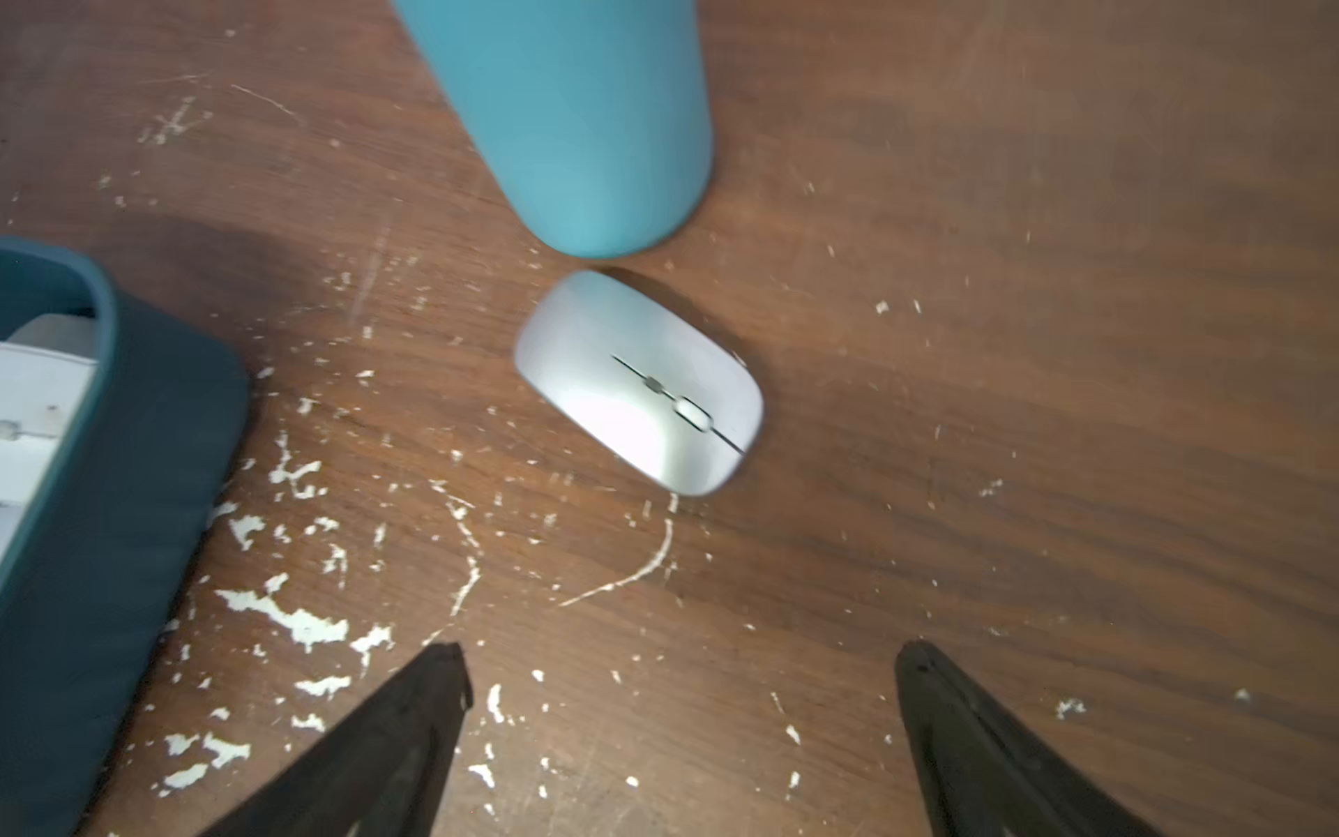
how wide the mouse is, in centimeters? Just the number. 5.6
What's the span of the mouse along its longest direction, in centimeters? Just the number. 10.6
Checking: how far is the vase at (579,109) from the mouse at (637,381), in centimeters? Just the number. 8.8
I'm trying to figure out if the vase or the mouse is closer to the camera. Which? vase
